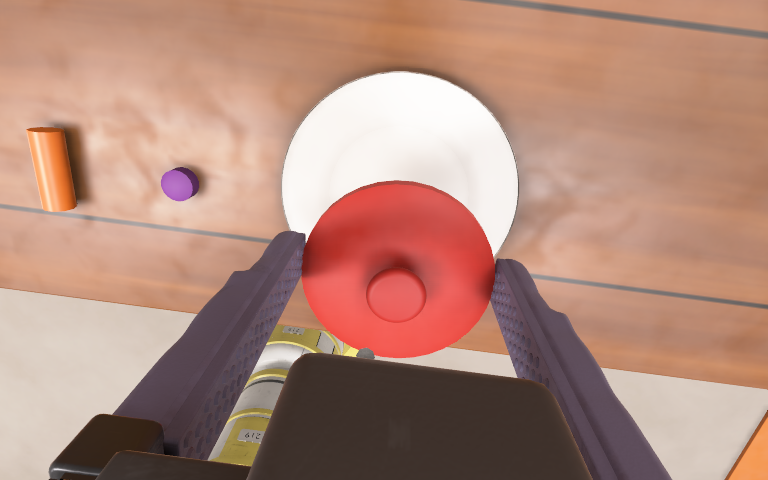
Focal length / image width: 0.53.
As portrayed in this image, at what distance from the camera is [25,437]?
1.447 meters

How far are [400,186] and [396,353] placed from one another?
0.071m

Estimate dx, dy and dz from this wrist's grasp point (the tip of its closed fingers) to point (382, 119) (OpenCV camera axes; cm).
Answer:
(-0.7, -7.1, 4.6)

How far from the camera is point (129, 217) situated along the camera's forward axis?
0.824 ft

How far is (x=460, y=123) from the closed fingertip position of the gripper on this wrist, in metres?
0.088

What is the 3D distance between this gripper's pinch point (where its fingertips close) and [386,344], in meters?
0.034

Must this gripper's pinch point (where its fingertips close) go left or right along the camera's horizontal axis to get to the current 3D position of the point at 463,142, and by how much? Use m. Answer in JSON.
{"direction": "right", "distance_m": 0.035}

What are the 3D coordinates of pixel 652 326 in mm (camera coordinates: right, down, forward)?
(167, 54, 260)

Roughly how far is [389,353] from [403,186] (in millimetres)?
72

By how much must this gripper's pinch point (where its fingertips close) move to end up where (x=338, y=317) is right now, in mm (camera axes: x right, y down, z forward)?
(-24, 22, 0)

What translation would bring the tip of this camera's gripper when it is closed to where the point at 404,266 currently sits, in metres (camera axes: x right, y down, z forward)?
(0.002, 0.000, -0.011)

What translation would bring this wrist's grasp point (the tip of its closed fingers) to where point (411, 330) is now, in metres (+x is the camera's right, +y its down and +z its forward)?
(0.005, 0.027, 0.000)

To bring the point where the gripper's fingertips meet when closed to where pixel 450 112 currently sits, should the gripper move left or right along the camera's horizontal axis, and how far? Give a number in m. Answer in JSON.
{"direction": "right", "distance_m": 0.028}

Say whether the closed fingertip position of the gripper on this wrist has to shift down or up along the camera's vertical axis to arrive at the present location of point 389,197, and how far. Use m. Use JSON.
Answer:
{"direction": "up", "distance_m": 0.025}

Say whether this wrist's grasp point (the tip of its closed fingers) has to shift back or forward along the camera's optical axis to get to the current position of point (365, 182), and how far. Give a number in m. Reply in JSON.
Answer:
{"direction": "forward", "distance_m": 0.062}

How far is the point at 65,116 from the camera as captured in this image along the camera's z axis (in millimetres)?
230

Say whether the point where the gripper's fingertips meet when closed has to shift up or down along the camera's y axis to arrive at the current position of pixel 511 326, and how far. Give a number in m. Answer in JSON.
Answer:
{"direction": "down", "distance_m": 0.018}

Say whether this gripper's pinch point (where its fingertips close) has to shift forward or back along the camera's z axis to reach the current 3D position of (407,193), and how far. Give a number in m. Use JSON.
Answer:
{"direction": "back", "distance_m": 0.019}

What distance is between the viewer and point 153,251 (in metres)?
0.259

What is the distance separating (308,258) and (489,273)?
0.229ft
